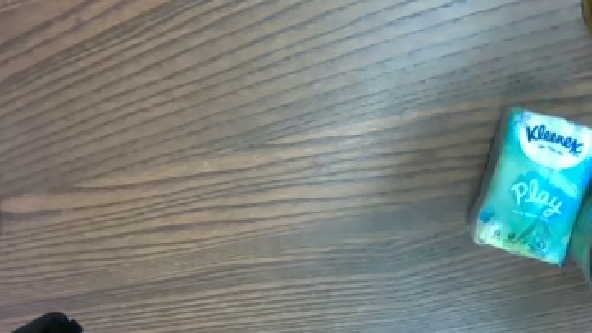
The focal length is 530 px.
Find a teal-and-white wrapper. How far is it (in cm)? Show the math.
Position in the image: (546, 153)
Edges: (514, 252), (558, 119)
Span in the image = √((558 − 514)² + (252 − 119)²) = 140 px
Physical span ≈ 7.2 cm
Distance from the camera = focal length × physical span ÷ span in the image = 530 × 7.2 ÷ 140 = 27.3 cm
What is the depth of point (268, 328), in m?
0.337
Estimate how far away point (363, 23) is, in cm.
30.3
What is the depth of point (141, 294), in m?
0.350
